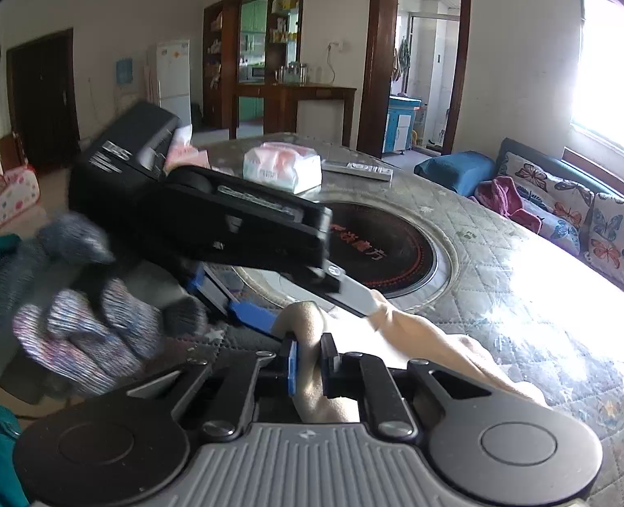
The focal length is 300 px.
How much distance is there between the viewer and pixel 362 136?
2541 mm

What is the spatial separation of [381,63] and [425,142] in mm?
2210

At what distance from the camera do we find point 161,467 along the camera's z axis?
0.039 meters

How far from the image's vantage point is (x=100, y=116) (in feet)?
10.648

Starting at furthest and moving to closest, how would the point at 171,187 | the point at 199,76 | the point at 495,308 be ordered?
the point at 199,76 → the point at 495,308 → the point at 171,187

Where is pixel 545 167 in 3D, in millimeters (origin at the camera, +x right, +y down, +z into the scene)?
(1415, -540, 1374)

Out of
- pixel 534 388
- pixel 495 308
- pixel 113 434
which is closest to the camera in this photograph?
pixel 113 434

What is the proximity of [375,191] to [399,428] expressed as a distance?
1.761 feet

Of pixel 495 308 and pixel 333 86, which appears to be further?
pixel 333 86

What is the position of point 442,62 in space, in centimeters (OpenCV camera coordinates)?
(193.1, -285.9, 352.6)

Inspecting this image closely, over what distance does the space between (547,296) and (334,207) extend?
365mm

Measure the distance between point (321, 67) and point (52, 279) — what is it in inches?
117.88

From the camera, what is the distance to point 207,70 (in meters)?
3.937

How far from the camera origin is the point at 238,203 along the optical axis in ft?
0.406

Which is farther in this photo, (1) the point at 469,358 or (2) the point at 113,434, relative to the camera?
(1) the point at 469,358

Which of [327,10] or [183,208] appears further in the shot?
[327,10]

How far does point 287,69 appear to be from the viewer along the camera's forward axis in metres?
2.419

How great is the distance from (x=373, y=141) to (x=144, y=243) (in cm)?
275.7

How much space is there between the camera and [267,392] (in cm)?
8.7

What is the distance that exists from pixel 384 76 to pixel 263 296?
102.85 inches

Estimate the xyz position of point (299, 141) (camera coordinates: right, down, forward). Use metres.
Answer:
(-0.035, -0.327, 0.841)

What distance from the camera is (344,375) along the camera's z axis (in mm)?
91

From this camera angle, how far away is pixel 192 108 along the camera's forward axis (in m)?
4.141
